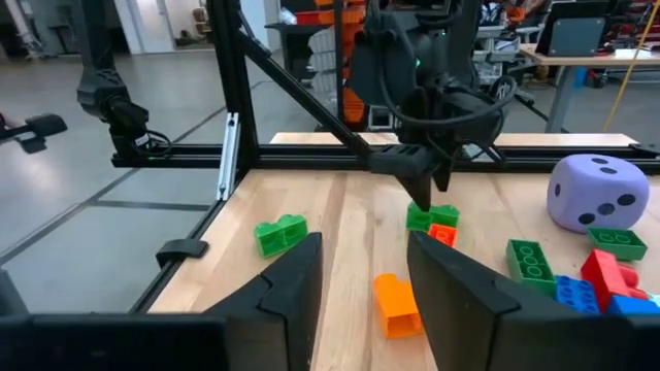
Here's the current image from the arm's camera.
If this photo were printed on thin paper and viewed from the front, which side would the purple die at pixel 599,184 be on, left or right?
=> right
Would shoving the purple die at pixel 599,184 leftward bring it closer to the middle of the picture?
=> yes
